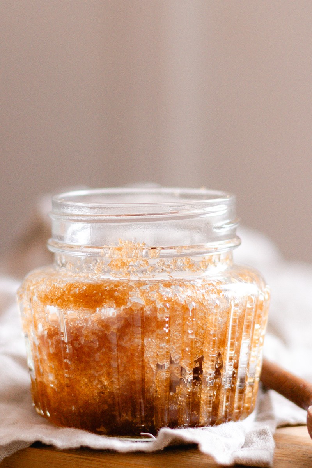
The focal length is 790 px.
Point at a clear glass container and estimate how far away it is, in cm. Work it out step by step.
Pixel: (143, 313)
Edge pixels: (132, 435), (155, 190)
Span in the image = √((155 − 132)² + (435 − 190)²) = 246 px
Actual span ≈ 9.1 cm
Distance from the camera = focal length × actual span / span in the image = 790 × 9.1 / 246 = 29.2 cm
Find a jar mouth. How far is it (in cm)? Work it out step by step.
Pixel: (143, 218)
Edge pixels: (52, 218), (236, 218)
Span in the image = 236 − 52 = 184 px
Actual span ≈ 7.0 cm
Distance from the camera = focal length × actual span / span in the image = 790 × 7.0 / 184 = 30.1 cm
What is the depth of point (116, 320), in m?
0.280
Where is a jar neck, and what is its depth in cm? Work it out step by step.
Pixel: (144, 264)
Edge pixels: (54, 264), (231, 263)
Span in the image = √((231 − 54)² + (264 − 263)²) = 177 px
Actual span ≈ 6.6 cm
Distance from the camera = focal length × actual span / span in the image = 790 × 6.6 / 177 = 29.5 cm
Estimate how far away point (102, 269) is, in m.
0.294
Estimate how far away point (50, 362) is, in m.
0.296
